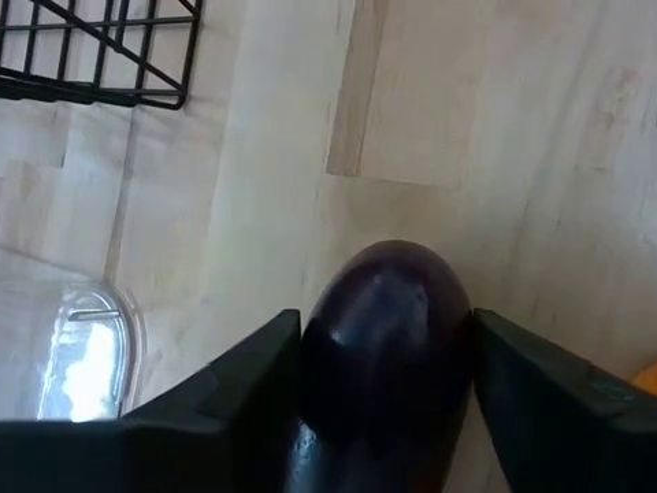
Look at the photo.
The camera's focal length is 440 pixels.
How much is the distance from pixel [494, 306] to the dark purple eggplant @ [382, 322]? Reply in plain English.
I'd say 4.2 cm.
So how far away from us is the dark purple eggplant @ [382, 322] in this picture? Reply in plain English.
Somewhere near 9.6 cm.
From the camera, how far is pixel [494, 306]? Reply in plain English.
Somewhere near 12.0 cm.
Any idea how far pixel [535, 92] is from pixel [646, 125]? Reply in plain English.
~2.8 cm
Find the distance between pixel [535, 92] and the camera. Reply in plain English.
11.8 cm.
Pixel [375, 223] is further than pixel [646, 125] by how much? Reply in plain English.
Around 3.0 cm deeper.
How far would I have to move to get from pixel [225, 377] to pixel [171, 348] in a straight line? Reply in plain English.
approx 11.0 cm
